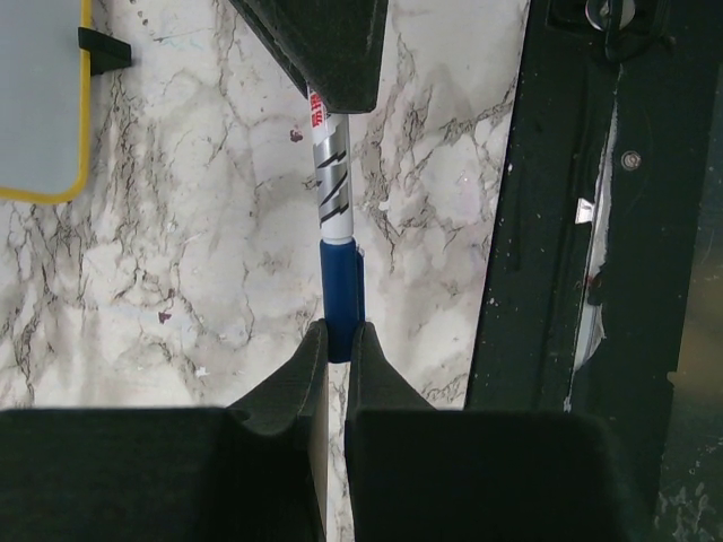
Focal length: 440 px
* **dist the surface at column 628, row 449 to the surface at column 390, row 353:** 0.161 m.
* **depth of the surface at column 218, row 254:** 0.300 m.
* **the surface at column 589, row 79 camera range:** 0.285 m.
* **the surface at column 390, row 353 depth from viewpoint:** 0.290 m.
